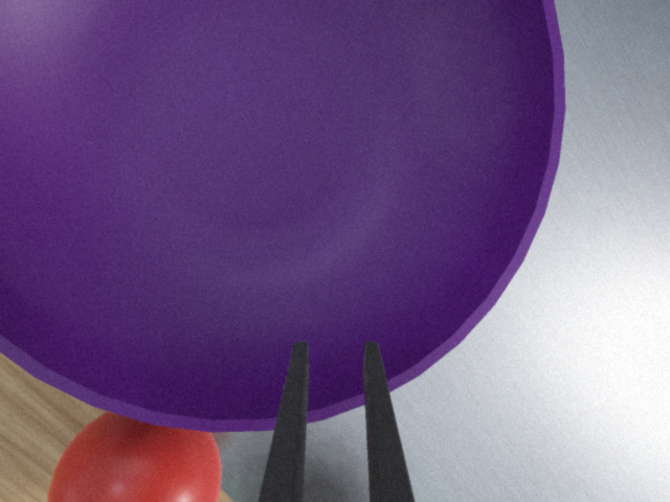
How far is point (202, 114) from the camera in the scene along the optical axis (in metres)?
0.130

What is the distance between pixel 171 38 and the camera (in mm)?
126

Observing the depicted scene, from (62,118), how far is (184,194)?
0.118ft

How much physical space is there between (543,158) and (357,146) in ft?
0.176

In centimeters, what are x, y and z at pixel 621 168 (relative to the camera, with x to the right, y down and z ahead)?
(10.4, -3.0, 16.1)

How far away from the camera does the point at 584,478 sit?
0.573 feet

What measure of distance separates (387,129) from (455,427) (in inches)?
4.25

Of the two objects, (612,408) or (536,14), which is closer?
(536,14)

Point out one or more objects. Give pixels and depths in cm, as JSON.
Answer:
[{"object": "bowl", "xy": [264, 192], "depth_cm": 13.6}, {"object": "ball", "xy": [136, 464], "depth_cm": 10.5}]

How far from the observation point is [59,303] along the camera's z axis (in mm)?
107

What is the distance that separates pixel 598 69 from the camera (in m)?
0.155

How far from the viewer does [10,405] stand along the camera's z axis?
0.134 m

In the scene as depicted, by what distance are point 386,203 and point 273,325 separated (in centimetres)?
5.1

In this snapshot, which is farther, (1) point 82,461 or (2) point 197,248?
(2) point 197,248

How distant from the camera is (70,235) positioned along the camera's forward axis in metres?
0.116

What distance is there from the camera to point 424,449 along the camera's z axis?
160mm

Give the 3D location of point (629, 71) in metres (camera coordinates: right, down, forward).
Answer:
(0.104, -0.063, 0.157)

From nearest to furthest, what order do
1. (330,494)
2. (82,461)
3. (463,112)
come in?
(82,461) → (463,112) → (330,494)
